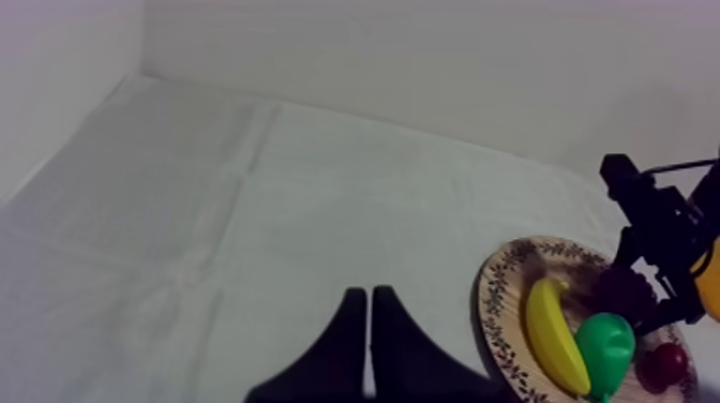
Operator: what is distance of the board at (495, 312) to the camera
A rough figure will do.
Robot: The z-distance from the camera to the board at (495, 312) is 38cm.
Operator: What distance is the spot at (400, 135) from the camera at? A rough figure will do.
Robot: In this image, the depth of the spot at (400, 135) is roughly 65cm.
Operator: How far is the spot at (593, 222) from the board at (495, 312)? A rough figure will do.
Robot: The straight-line distance between the spot at (593, 222) and the board at (495, 312) is 35cm.
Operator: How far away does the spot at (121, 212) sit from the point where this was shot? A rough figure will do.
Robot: The spot at (121, 212) has a depth from the camera of 37cm.
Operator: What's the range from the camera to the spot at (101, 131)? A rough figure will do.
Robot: From the look of it, the spot at (101, 131) is 47cm from the camera.
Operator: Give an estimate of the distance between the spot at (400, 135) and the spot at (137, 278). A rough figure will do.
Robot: The estimated distance from the spot at (137, 278) to the spot at (400, 135) is 45cm.
